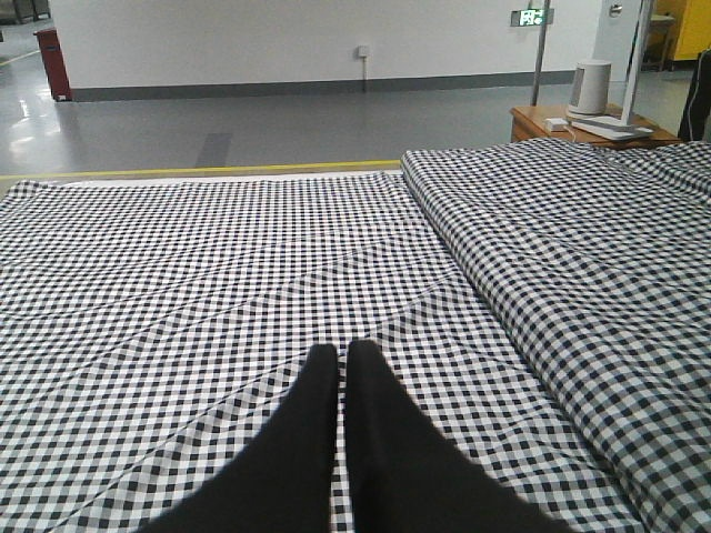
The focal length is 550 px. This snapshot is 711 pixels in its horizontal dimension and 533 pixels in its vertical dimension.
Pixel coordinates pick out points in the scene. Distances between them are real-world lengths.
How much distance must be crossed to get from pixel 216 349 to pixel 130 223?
0.555 meters

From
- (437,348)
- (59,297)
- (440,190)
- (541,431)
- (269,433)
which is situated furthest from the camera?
(440,190)

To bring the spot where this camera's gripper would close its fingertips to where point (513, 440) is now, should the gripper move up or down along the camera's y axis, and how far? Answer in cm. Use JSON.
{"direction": "down", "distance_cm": 20.7}

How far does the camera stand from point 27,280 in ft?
3.455

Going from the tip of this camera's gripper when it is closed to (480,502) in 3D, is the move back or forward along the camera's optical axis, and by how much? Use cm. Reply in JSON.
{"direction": "back", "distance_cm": 5.7}

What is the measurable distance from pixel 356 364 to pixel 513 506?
4.3 centimetres

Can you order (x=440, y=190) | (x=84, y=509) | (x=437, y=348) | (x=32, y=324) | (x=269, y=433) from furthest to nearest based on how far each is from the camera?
(x=440, y=190) > (x=32, y=324) > (x=437, y=348) > (x=84, y=509) > (x=269, y=433)

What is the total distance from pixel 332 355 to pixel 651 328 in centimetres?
74.3

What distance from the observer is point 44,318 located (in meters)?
0.937

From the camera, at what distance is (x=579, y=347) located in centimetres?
70.4

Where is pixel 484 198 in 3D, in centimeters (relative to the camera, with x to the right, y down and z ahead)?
(29.6, -9.6, 115.7)

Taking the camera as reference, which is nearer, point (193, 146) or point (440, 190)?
point (440, 190)

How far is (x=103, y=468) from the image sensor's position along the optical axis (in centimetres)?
65.1

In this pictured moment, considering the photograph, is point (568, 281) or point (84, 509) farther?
point (568, 281)

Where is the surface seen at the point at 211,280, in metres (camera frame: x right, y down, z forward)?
(-0.247, 0.068, 1.025)

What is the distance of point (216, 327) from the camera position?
35.28 inches

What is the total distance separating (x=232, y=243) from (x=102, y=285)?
26.4cm

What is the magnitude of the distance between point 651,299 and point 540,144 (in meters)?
0.734

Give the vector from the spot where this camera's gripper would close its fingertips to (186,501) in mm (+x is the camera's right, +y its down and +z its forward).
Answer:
(-18, -1, -58)

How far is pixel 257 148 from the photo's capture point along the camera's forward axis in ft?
11.406

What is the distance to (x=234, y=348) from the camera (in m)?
0.846

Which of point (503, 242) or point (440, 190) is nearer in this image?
point (503, 242)

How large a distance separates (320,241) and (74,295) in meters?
0.473

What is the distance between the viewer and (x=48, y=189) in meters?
1.455

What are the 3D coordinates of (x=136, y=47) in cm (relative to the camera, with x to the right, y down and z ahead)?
(-171.4, -162.3, 455.8)

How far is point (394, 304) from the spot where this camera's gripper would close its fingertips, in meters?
0.827

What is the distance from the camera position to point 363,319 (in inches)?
35.66
